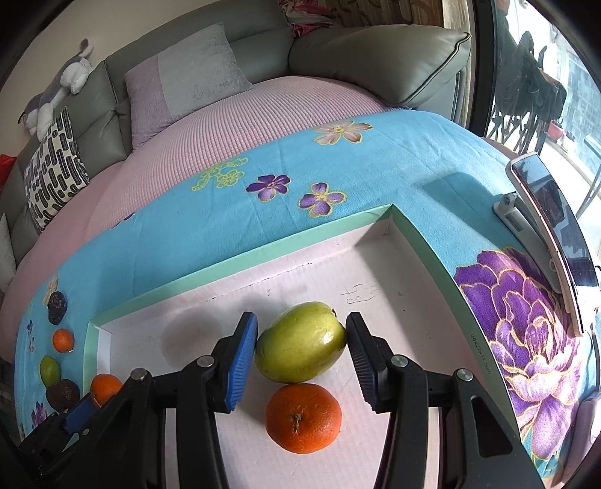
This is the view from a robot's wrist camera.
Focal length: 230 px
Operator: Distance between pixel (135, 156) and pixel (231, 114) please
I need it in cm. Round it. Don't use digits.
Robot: Thirty-two centimetres
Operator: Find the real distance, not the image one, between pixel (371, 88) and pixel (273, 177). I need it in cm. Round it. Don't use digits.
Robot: Thirty-four centimetres
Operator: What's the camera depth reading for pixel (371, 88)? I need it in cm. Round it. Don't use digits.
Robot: Thirty-six centimetres
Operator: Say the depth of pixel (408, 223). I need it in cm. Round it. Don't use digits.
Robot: Fourteen centimetres
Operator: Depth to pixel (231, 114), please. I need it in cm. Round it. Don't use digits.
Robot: Forty centimetres
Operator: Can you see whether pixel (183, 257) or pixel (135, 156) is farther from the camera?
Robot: Pixel (135, 156)
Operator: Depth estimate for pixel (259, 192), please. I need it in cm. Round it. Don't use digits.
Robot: Twenty-three centimetres
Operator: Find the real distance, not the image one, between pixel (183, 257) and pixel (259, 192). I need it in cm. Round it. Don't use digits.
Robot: Ten centimetres
